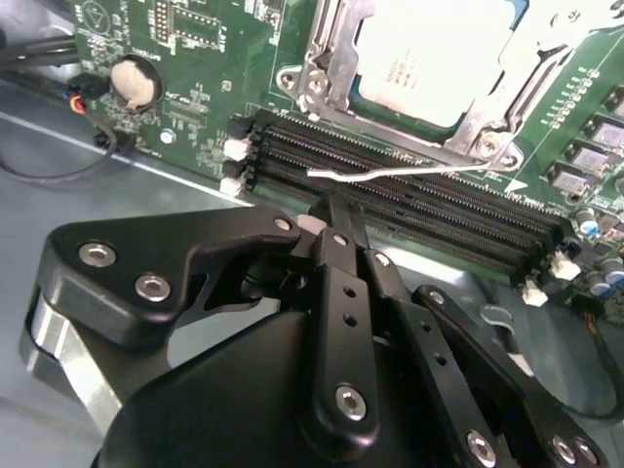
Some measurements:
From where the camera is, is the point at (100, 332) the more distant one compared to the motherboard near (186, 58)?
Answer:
No
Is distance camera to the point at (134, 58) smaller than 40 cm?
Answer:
Yes
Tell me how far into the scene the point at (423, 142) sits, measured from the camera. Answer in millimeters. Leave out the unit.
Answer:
154
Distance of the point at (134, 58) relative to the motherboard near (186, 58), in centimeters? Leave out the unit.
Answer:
2.4
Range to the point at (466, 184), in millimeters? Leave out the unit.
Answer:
167
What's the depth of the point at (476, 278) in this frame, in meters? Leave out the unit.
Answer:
0.198
